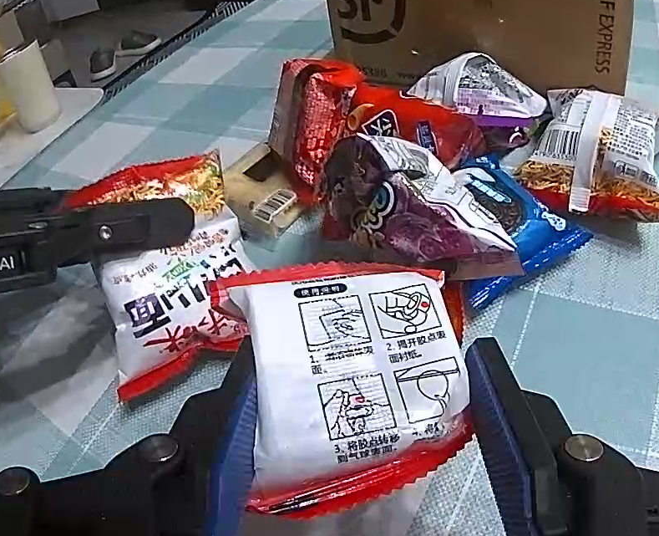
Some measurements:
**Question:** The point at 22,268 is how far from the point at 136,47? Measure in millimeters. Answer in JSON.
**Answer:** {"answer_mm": 2317}

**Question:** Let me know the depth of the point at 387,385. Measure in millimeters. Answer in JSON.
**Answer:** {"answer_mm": 109}

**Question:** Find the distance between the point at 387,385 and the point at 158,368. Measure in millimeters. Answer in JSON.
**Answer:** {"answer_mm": 133}

